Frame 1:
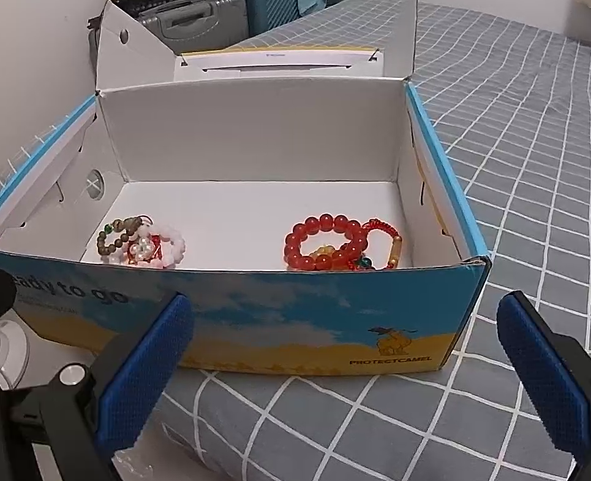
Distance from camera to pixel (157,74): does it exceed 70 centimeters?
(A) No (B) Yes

A

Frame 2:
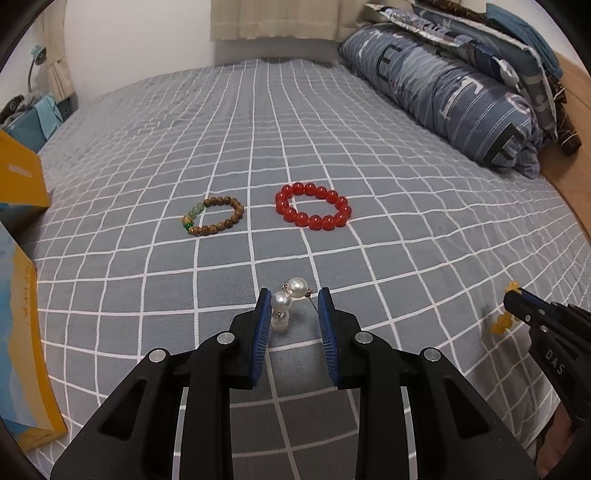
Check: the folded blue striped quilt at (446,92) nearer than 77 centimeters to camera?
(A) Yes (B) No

A

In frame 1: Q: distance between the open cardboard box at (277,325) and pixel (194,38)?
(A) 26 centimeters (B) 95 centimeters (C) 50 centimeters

B

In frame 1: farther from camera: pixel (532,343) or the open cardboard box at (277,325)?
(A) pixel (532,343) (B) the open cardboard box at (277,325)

B

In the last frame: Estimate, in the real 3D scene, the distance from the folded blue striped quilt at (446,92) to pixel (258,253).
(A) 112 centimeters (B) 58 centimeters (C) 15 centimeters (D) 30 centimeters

B

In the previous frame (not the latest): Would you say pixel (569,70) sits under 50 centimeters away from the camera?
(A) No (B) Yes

A

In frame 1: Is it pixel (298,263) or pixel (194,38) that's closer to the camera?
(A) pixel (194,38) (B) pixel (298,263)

B

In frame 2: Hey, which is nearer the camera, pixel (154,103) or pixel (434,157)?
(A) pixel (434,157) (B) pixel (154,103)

A

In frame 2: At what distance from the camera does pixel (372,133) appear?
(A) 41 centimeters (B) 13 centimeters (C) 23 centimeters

A

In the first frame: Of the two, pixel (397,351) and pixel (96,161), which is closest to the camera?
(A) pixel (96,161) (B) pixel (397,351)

B

